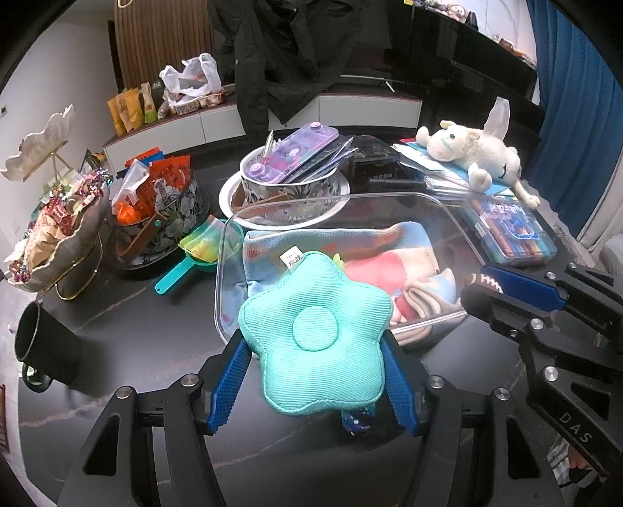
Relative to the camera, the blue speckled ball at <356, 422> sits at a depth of 151 millimeters.
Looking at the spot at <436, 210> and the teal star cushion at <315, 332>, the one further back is the spot at <436, 210>.
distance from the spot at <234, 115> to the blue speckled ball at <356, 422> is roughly 1310 millimeters
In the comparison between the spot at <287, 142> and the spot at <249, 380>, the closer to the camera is the spot at <249, 380>.
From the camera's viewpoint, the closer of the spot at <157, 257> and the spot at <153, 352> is the spot at <153, 352>.
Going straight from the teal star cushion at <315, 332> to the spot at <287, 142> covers 326 millimeters.
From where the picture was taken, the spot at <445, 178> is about 378 millimeters away.
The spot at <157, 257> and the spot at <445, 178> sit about 495 millimeters from each other.
